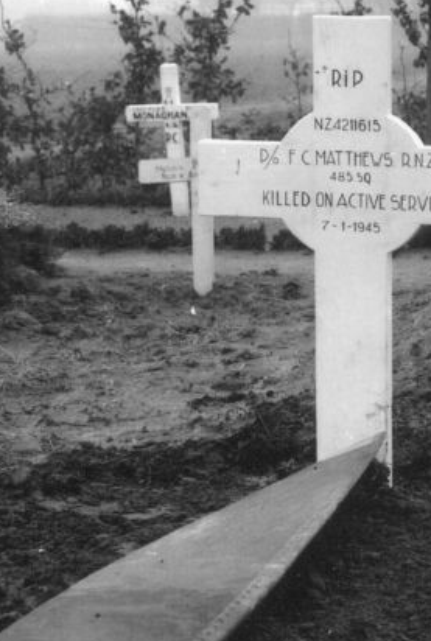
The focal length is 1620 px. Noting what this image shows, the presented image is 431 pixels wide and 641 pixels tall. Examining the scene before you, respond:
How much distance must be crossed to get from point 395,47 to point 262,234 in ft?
73.1

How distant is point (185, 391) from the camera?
291 inches

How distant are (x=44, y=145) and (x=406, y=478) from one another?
38.0 ft

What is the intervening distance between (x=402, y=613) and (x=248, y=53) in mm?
33573

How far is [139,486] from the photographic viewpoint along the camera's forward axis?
5.61 metres

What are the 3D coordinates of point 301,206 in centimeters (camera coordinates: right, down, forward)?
(27, -35, 504)

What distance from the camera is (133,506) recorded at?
5.33 meters

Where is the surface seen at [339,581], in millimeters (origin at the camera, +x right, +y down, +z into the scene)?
(328, 685, 4220)

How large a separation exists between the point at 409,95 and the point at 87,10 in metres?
58.5

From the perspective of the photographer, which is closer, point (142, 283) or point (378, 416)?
point (378, 416)

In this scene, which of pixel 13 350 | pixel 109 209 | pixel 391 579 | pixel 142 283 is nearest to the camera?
pixel 391 579

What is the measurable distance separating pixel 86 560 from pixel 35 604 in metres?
0.41

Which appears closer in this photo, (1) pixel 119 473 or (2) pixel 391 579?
(2) pixel 391 579

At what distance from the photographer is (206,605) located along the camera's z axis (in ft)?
11.9

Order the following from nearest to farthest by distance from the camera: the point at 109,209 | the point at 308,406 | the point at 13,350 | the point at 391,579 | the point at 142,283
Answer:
1. the point at 391,579
2. the point at 308,406
3. the point at 13,350
4. the point at 142,283
5. the point at 109,209

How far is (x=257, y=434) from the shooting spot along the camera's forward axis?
5.96 metres

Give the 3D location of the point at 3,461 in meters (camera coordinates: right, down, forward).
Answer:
(-0.81, 0.54, 6.15)

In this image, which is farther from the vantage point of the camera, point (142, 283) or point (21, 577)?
point (142, 283)

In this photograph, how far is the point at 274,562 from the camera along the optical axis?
12.9 feet

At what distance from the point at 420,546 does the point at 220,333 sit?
4.48 meters

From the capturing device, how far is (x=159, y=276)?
11.0m

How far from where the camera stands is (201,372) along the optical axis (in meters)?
7.85

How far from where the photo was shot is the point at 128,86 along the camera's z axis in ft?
55.3
